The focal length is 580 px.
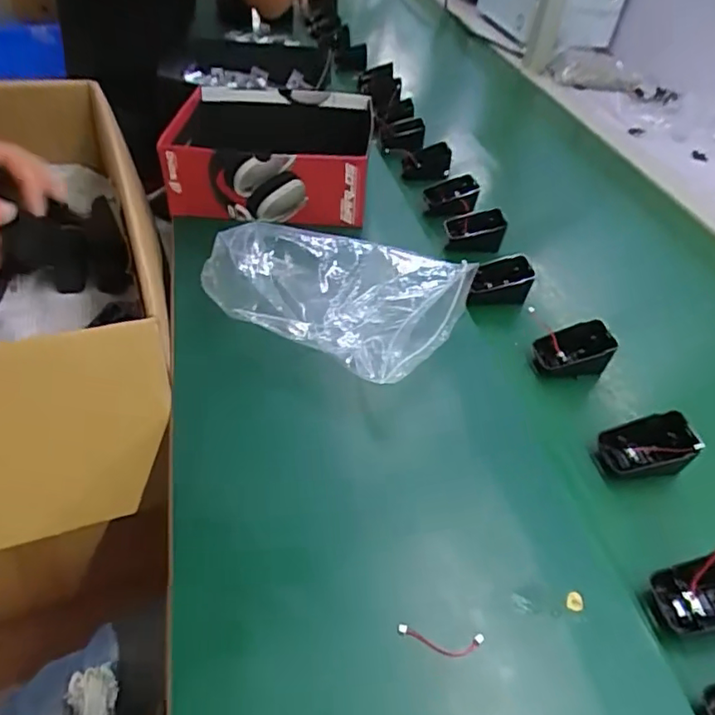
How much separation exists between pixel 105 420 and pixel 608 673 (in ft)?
1.348

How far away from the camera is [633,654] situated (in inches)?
14.39

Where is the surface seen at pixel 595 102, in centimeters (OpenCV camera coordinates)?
(48.6, -52.2, 122.1)

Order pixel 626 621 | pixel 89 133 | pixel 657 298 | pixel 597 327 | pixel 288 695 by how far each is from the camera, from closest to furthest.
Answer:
pixel 288 695 < pixel 626 621 < pixel 597 327 < pixel 89 133 < pixel 657 298

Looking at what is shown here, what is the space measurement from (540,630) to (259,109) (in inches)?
29.96

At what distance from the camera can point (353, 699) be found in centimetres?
33.4

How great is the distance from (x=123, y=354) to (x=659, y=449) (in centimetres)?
43.9

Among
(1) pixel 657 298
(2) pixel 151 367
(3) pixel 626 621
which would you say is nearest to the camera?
(3) pixel 626 621

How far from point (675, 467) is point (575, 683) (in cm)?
20.5

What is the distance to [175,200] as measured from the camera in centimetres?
69.9

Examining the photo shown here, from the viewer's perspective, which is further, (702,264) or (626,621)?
(702,264)

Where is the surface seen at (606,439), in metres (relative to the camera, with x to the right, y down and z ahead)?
(0.208, 0.068, 0.491)

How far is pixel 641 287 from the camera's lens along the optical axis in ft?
3.584

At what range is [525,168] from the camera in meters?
1.199

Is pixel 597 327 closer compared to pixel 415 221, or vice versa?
pixel 597 327

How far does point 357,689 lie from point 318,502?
0.782 ft

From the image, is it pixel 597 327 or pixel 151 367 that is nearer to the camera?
pixel 151 367

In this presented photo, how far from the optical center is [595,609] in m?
0.385

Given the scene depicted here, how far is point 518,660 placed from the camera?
1.167ft

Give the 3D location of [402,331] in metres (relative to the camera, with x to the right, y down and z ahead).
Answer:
(0.040, -0.023, 0.522)

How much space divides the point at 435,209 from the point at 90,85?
46.1 centimetres

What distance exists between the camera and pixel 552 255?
1146 mm

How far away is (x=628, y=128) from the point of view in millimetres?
1097
